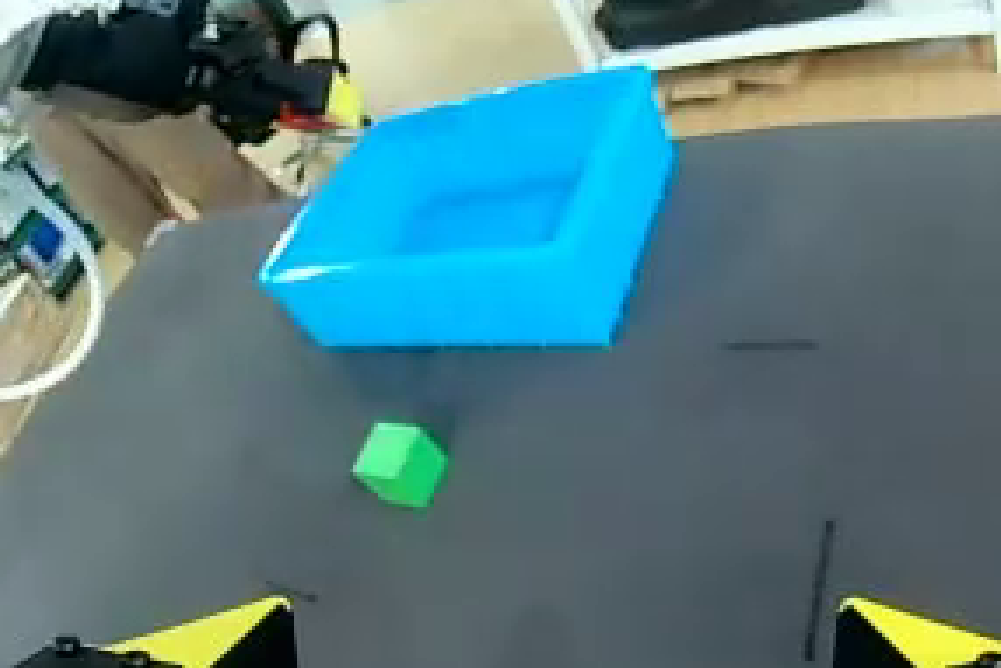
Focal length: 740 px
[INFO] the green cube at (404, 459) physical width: 42 mm
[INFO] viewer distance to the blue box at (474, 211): 519 mm
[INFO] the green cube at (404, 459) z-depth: 348 mm
